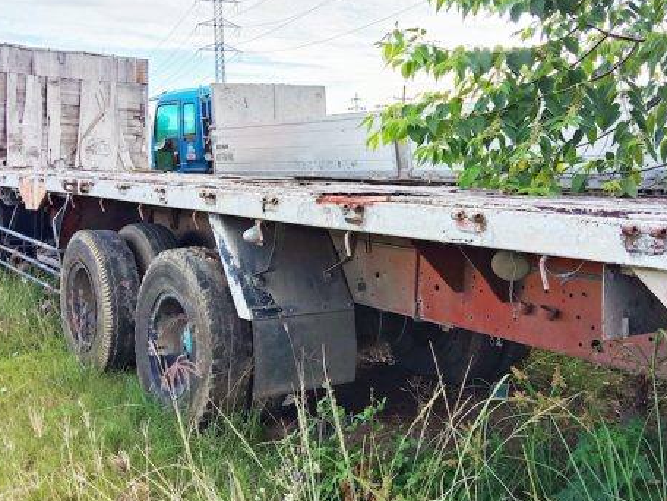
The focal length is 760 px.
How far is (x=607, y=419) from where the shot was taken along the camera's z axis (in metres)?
3.66

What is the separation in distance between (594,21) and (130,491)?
2.54 m

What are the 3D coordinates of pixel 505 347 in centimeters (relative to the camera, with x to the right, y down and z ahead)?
(98, 55, 433)

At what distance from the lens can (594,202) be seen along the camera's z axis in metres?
2.50

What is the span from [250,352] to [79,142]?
19.5 ft

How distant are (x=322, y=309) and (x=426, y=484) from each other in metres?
1.14

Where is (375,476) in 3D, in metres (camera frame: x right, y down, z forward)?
(0.16, 0.84, 2.87)

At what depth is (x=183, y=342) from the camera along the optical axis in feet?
12.8

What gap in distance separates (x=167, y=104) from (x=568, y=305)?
1419 centimetres

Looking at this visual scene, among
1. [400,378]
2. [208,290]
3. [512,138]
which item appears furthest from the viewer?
[400,378]

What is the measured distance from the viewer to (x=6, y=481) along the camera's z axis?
324 centimetres

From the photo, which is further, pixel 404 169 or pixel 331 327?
pixel 404 169

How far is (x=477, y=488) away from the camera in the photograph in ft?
8.37

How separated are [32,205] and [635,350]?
4.96m

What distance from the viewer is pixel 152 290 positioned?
408cm

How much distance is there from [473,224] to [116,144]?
24.4 ft

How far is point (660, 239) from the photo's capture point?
1.69 metres

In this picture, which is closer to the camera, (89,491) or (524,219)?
(524,219)

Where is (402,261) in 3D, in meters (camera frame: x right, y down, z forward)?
(0.27, 0.04, 2.98)

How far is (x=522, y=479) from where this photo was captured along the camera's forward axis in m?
2.79

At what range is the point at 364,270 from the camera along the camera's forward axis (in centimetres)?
334

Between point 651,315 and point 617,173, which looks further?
point 617,173

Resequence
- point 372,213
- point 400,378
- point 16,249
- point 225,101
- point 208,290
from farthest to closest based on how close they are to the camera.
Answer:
point 225,101 > point 16,249 > point 400,378 > point 208,290 > point 372,213
